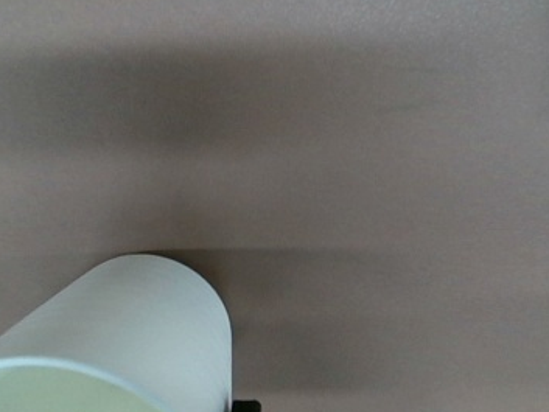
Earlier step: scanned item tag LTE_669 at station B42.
Camera distance of the surface at (378,302)? No need to be exact.
19 cm
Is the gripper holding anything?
The gripper can't be clearly seen, so it isn't plain whether it is holding anything.
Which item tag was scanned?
LTE_669
What is the depth value of the cup at (104,335)? No need to be exact.
14 cm
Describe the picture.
A pale, rounded, cup-like object sits near the corner of a plain grey-brown surface with soft shadows.
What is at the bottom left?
A whitish cup-like object
